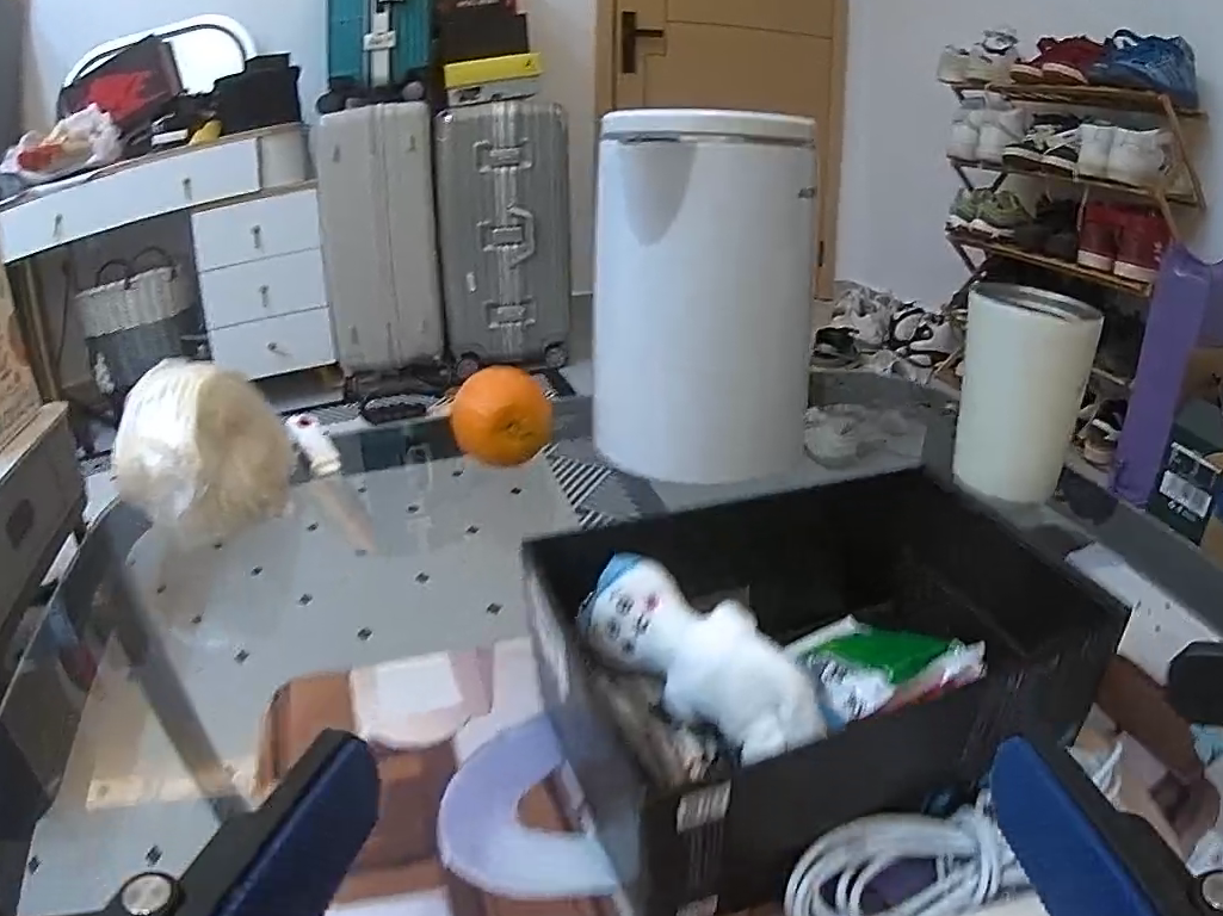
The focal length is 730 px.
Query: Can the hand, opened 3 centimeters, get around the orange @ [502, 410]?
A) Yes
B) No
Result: B
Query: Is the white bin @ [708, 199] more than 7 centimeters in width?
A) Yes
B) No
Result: A
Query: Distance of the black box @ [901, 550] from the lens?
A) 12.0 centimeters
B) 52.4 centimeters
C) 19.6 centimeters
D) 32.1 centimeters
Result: D
